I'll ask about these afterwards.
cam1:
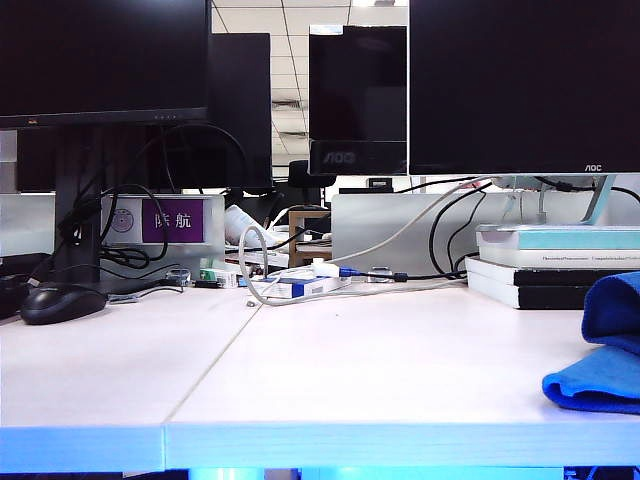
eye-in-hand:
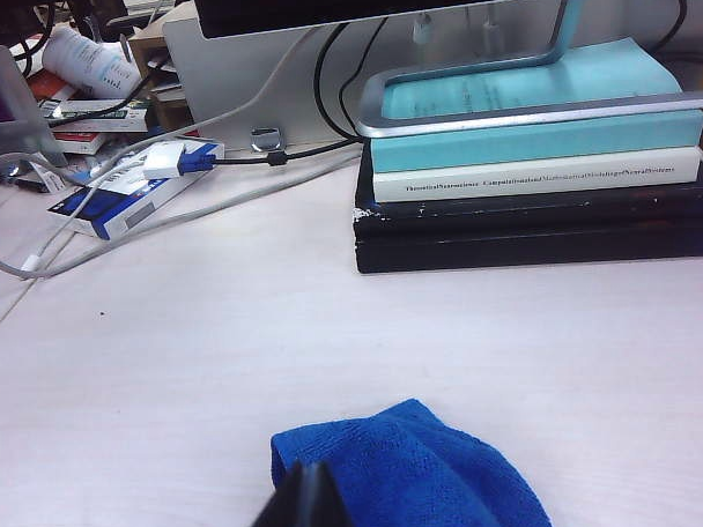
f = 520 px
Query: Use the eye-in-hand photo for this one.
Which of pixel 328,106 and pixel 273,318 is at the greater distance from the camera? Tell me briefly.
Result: Pixel 328,106, by depth.
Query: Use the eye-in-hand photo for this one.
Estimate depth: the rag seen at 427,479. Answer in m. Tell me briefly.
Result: 0.236 m, roughly.
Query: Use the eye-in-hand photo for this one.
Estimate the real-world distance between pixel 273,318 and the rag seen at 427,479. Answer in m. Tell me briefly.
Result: roughly 0.217 m
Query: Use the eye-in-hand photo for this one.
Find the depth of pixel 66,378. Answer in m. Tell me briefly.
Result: Roughly 0.404 m.
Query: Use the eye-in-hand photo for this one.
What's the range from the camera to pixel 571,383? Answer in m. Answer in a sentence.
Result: The depth is 0.335 m.
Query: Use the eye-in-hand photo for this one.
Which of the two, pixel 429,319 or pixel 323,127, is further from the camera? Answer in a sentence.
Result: The farther one is pixel 323,127.
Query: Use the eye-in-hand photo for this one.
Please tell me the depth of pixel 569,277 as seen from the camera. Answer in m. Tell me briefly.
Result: About 0.411 m from the camera.
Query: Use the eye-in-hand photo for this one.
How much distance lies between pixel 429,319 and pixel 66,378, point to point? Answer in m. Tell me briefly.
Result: approx 0.279 m
